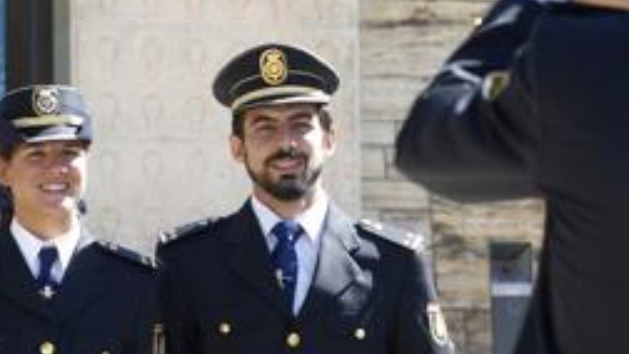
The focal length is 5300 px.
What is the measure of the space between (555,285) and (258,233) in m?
5.76

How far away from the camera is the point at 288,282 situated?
12261mm

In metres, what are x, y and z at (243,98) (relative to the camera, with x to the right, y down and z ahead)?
(-0.17, -0.19, 12.61)

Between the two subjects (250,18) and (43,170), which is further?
(250,18)

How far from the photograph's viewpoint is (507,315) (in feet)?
70.3

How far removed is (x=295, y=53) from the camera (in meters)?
12.6

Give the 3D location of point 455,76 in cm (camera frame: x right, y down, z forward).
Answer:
(18, -13, 666)

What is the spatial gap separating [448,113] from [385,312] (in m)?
5.76

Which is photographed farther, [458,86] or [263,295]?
[263,295]

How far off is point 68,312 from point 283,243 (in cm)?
57

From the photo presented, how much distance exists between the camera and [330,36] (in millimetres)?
24231

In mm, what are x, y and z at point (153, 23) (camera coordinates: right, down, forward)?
(-727, -694, 23950)

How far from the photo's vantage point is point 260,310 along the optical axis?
12166 millimetres

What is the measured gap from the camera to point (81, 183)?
40.4ft

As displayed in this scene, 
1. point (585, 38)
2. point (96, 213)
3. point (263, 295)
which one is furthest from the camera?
point (96, 213)

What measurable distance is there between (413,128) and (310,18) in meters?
17.6

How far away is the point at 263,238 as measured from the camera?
12346 mm

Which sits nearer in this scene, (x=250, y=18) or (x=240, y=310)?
(x=240, y=310)

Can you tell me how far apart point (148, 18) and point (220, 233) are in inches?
455

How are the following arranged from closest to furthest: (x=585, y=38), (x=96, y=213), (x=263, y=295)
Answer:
(x=585, y=38)
(x=263, y=295)
(x=96, y=213)

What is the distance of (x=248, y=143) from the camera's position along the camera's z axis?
12.6 metres

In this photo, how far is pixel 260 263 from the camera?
1226 centimetres

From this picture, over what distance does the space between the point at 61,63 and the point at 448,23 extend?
2018mm
